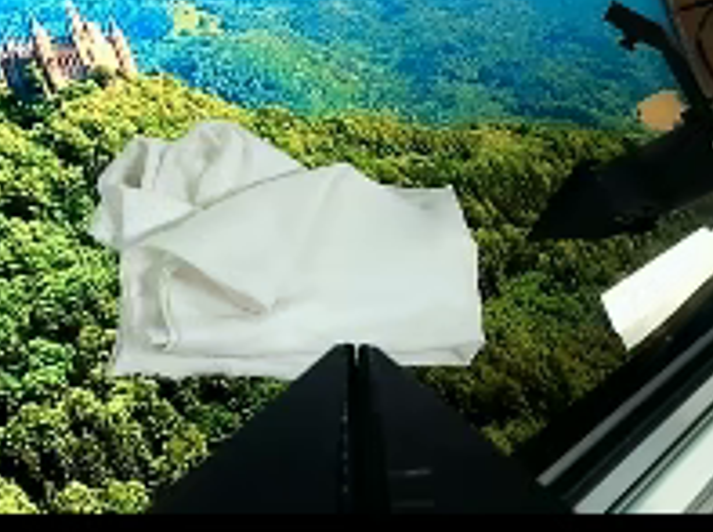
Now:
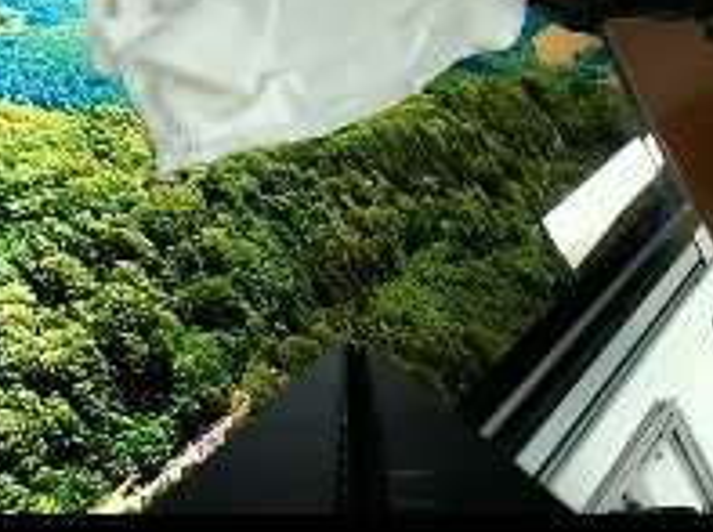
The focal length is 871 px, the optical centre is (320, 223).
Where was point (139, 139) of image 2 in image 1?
[296, 139]
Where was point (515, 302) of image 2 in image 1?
[596, 337]
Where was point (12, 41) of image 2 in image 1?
[208, 41]
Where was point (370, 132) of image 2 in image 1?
[487, 164]
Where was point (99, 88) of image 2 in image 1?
[271, 91]
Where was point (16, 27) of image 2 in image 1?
[212, 29]
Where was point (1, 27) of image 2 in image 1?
[201, 28]
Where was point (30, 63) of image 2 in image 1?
[219, 61]
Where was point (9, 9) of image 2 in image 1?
[208, 13]
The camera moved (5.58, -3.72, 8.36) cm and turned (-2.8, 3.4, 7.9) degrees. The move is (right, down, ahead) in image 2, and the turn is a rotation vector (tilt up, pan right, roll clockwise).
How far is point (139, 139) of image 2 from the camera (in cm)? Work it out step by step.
Match in image 1: (296, 139)
Lens distortion: small
With the camera's turn undone = (296, 139) rotated by (2.8, -3.4, -7.9) degrees = (230, 103)
Shift in x = 230 - 139 = 91 px
Pixels from centre = 230 - 320 = -90 px
Depth = (focal length · move right - pixels from centre · move ahead) / shift = (871 · 5.58 - (-90) · 8.36) / 91 = (4860.18 - (-752.4)) / 91 = 5612.58 / 91 = 61.7 cm
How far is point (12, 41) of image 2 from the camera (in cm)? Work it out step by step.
Match in image 1: (208, 41)
Lens distortion: small
With the camera's turn undone = (208, 41) rotated by (2.8, -3.4, -7.9) degrees = (126, 15)
Shift in x = 126 - 12 = 114 px
Pixels from centre = 126 - 320 = -194 px
Depth = (focal length · move right - pixels from centre · move ahead) / shift = (871 · 5.58 - (-194) · 8.36) / 114 = (4860.18 - (-1621.84)) / 114 = 6482.02 / 114 = 56.9 cm
